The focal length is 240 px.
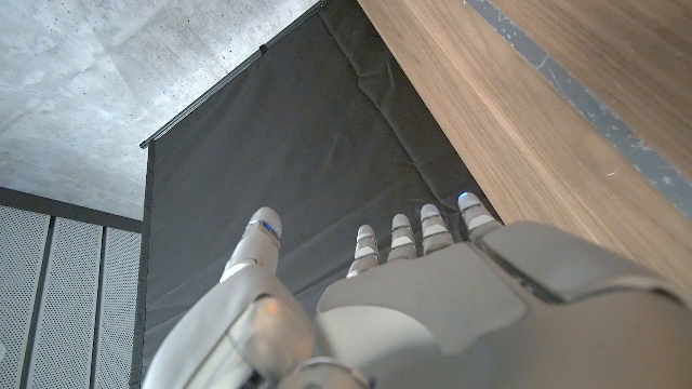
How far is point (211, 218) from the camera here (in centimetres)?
60.5

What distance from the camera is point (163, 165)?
0.761m

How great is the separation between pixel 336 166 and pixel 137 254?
122.1cm

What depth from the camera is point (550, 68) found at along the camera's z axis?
0.195m

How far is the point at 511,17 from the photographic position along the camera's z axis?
0.695ft

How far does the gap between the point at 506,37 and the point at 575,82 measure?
0.263ft

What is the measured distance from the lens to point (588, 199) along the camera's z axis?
213mm

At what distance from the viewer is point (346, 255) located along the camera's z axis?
1.476ft

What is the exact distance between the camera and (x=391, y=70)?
1.880 feet

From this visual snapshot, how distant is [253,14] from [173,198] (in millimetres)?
574

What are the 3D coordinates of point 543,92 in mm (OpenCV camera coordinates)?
(174, -93, 212)

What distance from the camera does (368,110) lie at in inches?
21.90

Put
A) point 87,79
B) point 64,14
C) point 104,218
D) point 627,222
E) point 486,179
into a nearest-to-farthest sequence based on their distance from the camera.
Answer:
point 627,222 < point 486,179 < point 64,14 < point 87,79 < point 104,218

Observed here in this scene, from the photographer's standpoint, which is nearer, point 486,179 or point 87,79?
point 486,179

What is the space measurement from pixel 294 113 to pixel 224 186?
25.5 cm

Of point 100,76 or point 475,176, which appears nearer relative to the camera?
point 475,176

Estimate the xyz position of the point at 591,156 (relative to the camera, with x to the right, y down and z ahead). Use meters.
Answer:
(0.197, -0.037, 0.192)

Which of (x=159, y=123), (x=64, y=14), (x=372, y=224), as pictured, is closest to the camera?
(x=372, y=224)

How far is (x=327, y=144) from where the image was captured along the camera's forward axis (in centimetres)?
56.1

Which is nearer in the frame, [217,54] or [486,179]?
[486,179]

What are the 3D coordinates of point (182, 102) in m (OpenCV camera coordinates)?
(-0.603, -0.351, 0.878)

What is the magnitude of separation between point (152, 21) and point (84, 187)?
0.765 meters

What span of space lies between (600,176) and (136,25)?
3.408ft
